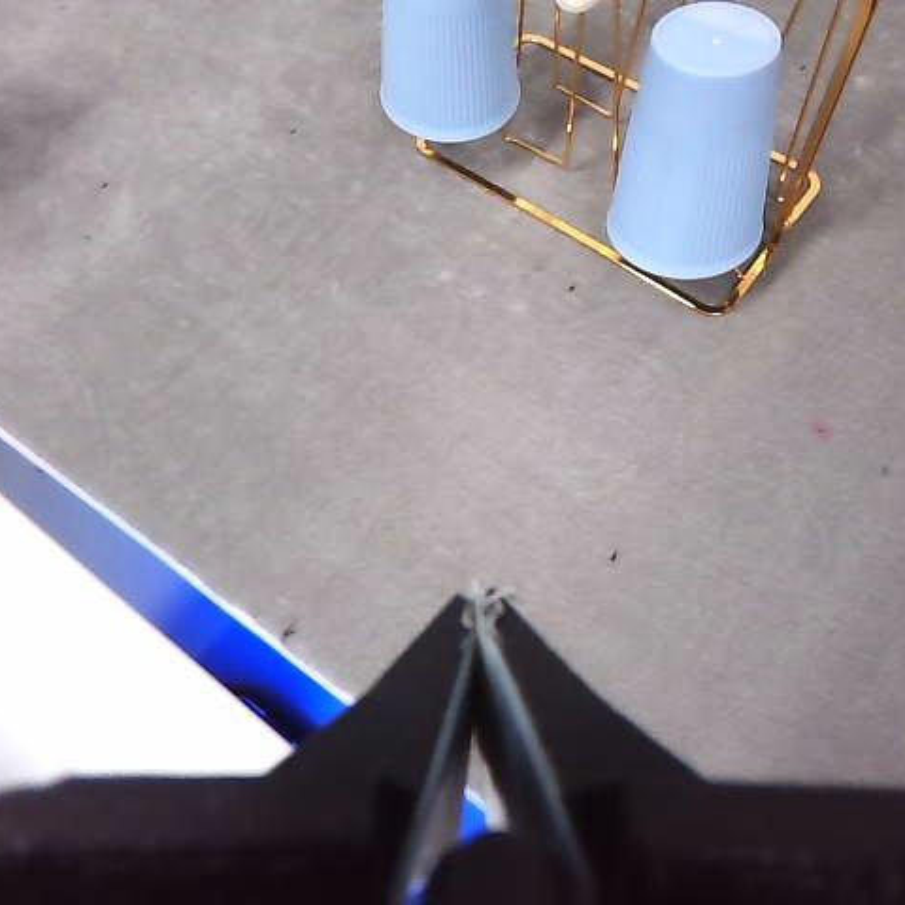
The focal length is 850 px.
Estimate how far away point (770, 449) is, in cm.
44.7
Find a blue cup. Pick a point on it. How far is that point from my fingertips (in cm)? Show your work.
Where the fingertips would meet: pixel (485, 613), depth ≈ 13.4 cm
Blue cup: pixel (687, 208), depth ≈ 41.1 cm
Ahead = object depth - fingertip depth = 41.1 - 13.4 = 27.7 cm
Right of the fingertips ≈ 9.7 cm
Down from the fingertips ≈ -14.3 cm
Straight-line distance = √(ahead² + right² + down²) = √(27.7² + 9.7² + (-14.3)²) = 32.6 cm
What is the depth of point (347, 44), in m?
0.586
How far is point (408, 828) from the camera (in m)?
0.073
